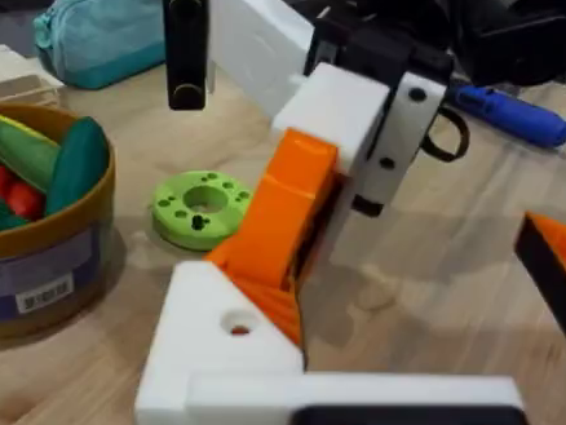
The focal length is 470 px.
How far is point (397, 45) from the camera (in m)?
0.201
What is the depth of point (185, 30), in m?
0.278
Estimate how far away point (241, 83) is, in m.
0.279
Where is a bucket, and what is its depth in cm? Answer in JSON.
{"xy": [8, 282], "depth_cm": 25.3}
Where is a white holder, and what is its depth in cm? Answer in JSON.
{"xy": [215, 346], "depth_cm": 10.6}
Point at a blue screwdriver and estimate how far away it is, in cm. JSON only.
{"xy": [512, 111], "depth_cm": 63.4}
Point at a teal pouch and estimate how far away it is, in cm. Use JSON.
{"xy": [104, 30], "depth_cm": 54.6}
